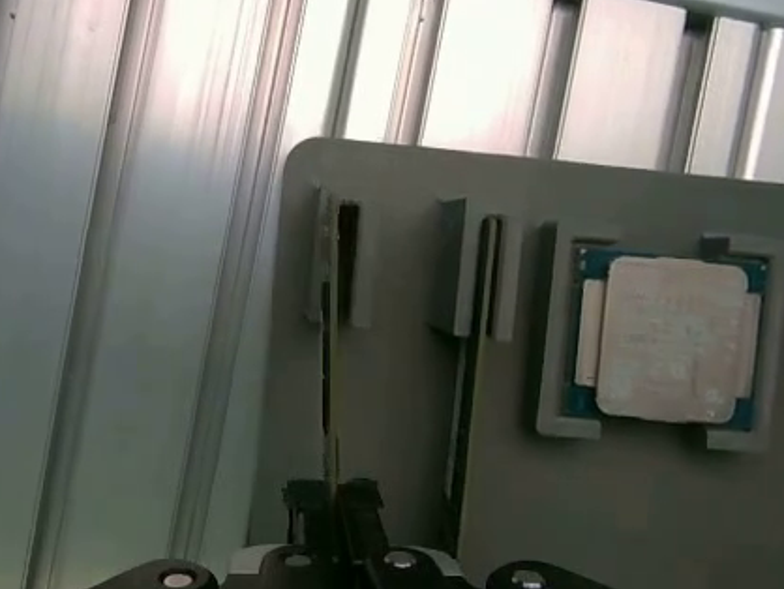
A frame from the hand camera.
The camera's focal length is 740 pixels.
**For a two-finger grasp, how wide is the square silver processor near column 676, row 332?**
0.041 metres

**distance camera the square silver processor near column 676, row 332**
0.196 metres

